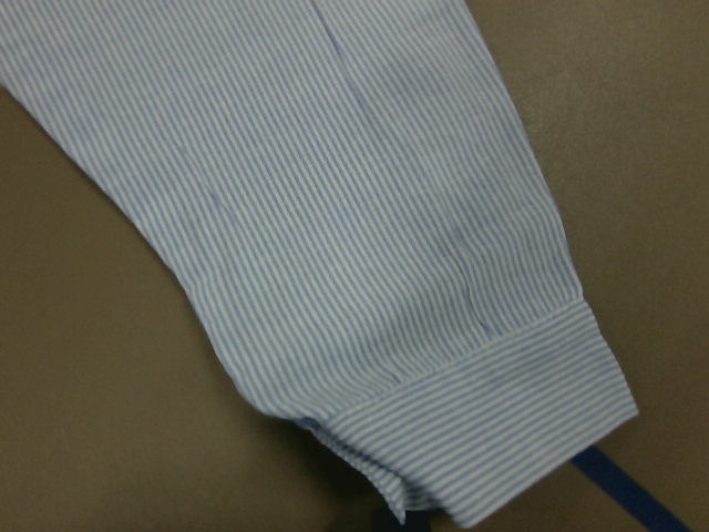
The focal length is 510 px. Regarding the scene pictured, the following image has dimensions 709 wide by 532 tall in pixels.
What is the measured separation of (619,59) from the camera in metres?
0.197

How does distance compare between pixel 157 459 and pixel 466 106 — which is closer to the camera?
pixel 157 459

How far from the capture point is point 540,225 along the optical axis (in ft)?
0.605

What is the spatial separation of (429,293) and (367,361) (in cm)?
3.2

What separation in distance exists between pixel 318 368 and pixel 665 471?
0.127 meters

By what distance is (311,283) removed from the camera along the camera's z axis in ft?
0.572

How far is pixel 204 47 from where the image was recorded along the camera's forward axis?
18.7cm

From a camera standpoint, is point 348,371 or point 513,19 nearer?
point 348,371

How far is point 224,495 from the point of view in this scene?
168mm

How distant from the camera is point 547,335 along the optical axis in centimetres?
18.1

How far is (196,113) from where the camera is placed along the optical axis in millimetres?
183

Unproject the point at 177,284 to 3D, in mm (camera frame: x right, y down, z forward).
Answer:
(-61, 7, 175)

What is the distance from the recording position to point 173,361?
0.564 feet

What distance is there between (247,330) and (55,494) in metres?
0.080

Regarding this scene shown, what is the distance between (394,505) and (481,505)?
2.7cm

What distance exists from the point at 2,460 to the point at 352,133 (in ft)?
0.525

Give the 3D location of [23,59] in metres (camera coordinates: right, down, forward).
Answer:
(-0.117, -0.072, 0.180)

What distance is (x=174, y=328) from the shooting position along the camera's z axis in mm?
173

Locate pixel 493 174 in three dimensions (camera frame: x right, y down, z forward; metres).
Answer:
(0.050, -0.033, 0.186)

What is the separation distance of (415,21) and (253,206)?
0.094m

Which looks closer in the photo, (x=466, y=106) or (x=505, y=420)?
(x=505, y=420)
